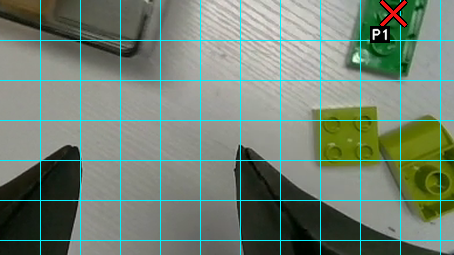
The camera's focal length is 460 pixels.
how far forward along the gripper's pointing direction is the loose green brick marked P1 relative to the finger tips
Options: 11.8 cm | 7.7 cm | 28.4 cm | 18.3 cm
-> 11.8 cm
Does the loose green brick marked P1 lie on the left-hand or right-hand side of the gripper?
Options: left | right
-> right
